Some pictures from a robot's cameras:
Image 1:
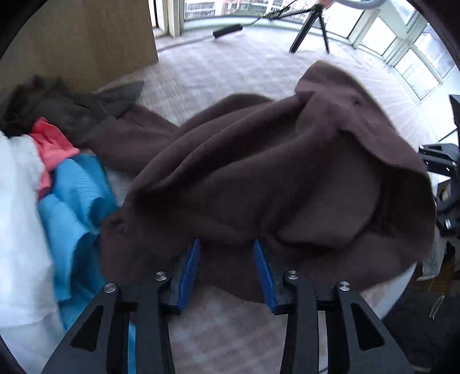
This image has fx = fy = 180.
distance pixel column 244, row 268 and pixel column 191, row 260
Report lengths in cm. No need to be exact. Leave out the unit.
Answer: 7
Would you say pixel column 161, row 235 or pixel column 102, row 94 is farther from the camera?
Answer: pixel column 102, row 94
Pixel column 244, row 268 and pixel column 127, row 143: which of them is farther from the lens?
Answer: pixel column 127, row 143
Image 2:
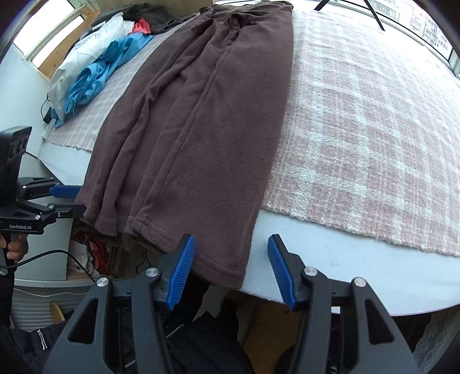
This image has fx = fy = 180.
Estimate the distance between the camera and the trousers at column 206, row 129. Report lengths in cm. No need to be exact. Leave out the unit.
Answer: 14
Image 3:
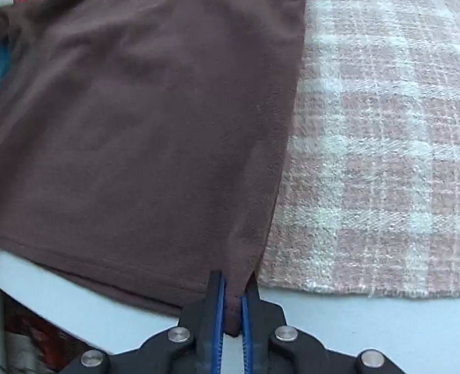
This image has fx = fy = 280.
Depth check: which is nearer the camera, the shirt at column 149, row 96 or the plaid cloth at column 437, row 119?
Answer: plaid cloth
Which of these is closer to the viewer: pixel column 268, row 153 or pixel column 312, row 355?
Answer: pixel column 312, row 355
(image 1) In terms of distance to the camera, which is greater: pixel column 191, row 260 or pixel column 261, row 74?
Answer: pixel column 261, row 74
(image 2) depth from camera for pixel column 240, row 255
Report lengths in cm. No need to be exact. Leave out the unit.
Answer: 12
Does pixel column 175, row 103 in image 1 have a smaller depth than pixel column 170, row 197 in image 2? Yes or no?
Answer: No.
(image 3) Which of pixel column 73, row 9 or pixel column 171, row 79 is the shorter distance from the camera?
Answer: pixel column 171, row 79
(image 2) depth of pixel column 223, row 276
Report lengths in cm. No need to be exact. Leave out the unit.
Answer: 12
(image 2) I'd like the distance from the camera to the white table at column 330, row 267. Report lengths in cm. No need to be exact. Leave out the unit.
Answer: 11
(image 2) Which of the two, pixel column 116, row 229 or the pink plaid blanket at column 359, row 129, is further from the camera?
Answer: pixel column 116, row 229
